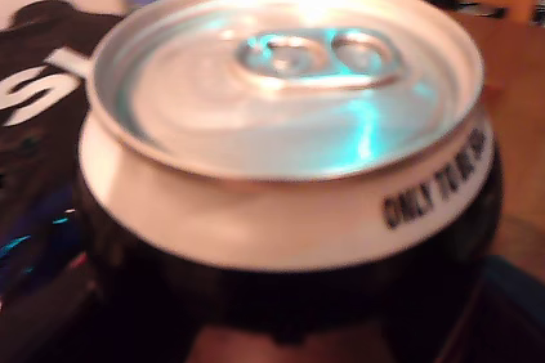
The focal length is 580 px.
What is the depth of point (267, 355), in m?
0.069
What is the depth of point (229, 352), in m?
0.069
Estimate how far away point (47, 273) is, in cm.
28.7
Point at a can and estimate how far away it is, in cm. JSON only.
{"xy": [290, 206], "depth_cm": 6.3}
